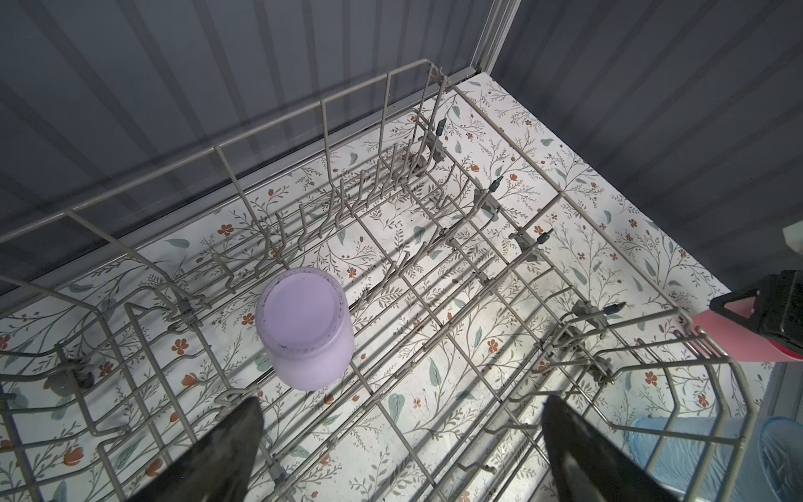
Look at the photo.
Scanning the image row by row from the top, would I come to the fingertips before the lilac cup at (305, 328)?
no
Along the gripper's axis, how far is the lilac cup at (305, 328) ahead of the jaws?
86mm
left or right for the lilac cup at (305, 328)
left
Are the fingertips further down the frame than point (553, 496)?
no
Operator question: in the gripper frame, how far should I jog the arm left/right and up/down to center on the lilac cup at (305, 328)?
left by 63mm and down by 40mm
